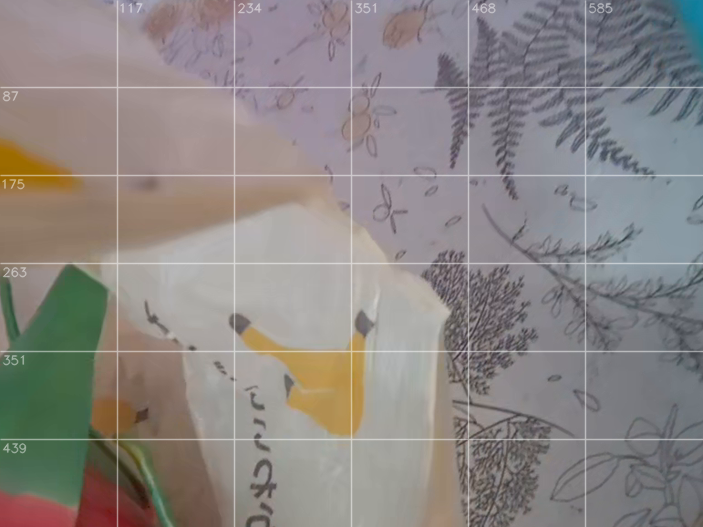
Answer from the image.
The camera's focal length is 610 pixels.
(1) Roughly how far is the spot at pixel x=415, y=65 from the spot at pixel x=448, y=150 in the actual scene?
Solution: 44 mm.
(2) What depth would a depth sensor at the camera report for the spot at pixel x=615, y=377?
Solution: 163 mm.
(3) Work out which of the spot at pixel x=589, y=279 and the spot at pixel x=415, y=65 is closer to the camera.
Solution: The spot at pixel x=589, y=279.
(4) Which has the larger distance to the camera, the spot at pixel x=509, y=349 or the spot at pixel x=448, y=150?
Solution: The spot at pixel x=448, y=150.
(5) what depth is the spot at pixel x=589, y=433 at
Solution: 160 mm.
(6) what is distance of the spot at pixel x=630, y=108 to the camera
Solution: 196 mm.
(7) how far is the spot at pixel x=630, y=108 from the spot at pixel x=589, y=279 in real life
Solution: 57 mm.
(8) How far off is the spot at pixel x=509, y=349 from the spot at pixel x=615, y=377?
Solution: 33 mm.
